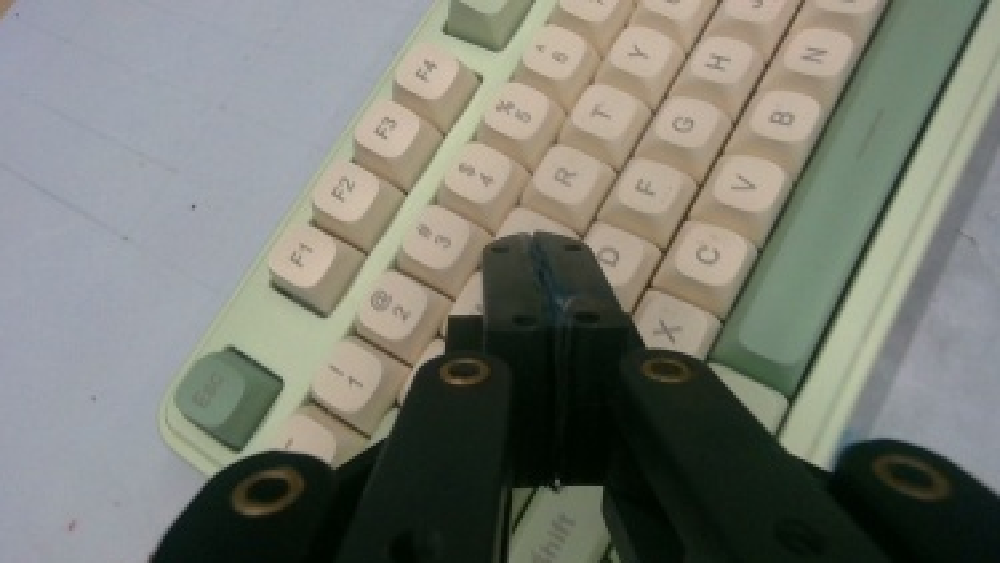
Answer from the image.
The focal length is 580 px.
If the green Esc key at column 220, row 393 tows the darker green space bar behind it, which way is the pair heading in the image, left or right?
left

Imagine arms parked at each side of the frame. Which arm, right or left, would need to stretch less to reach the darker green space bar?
right

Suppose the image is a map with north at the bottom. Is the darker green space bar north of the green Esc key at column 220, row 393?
no

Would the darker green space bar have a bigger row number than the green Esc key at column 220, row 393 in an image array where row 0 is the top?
no

